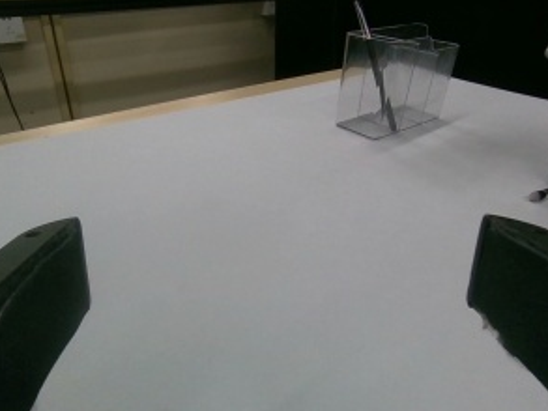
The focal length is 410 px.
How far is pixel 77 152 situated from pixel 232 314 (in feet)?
0.856

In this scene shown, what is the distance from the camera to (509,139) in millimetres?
461

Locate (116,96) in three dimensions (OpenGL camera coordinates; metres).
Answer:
(-0.609, 0.424, -1.522)

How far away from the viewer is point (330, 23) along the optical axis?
126.3 centimetres

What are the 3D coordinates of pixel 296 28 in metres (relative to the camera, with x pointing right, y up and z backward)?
(0.074, 0.605, -1.399)

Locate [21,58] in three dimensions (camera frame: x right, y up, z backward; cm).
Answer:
(-82.2, 47.9, -124.7)

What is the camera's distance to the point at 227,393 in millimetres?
183

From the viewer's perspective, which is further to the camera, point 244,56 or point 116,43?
point 244,56

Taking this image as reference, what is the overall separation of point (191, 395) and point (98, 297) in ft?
0.280

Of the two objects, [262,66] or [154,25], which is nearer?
[154,25]

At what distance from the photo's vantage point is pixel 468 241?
29.5 centimetres

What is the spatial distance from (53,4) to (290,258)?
101.3 cm

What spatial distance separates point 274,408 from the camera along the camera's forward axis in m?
0.179

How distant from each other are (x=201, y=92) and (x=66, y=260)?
1.756 meters

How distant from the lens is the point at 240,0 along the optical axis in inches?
50.99

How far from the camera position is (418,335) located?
220mm

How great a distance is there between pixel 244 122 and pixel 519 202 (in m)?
0.282

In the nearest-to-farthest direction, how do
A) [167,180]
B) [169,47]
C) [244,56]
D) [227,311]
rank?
[227,311] < [167,180] < [169,47] < [244,56]

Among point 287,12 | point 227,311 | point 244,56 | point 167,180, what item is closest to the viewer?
point 227,311

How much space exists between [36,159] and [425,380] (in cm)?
36.3

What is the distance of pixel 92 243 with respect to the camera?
267mm

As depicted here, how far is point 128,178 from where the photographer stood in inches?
13.59

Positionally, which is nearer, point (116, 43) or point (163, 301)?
point (163, 301)
